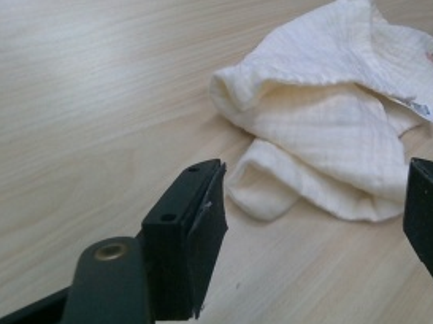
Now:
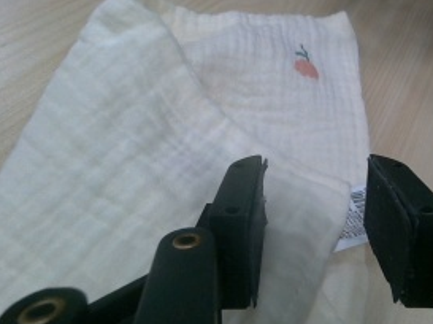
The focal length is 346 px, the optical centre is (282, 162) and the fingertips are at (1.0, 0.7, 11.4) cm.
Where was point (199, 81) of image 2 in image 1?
[371, 35]
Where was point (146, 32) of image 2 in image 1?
[361, 3]
